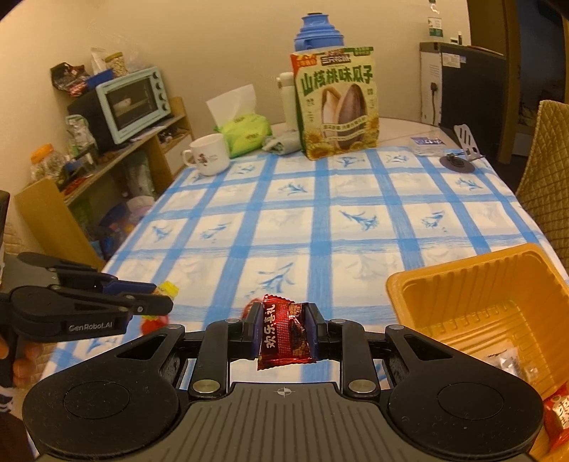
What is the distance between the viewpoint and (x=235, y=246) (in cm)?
39.0

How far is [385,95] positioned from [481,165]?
2.500 feet

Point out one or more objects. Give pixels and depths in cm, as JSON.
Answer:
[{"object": "red candy", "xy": [284, 336], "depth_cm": 12.7}]

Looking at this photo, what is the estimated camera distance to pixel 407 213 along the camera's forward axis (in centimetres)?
38.5

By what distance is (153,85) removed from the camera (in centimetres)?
105.6

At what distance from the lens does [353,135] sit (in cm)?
55.9

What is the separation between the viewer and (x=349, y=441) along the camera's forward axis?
40mm

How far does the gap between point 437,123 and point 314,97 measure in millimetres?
656

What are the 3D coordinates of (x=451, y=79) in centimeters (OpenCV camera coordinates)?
(59.6, -59.0, 66.6)

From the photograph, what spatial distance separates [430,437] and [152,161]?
134.4 centimetres

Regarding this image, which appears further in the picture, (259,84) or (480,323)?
(259,84)

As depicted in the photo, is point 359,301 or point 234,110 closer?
point 359,301

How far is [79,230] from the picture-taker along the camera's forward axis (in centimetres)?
68.4

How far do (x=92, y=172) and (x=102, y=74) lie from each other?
1.557ft

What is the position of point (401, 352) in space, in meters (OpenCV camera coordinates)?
(0.036, 0.032, 0.070)

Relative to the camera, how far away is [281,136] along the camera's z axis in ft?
2.10

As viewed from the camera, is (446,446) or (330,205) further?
(330,205)

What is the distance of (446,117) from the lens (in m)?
0.77
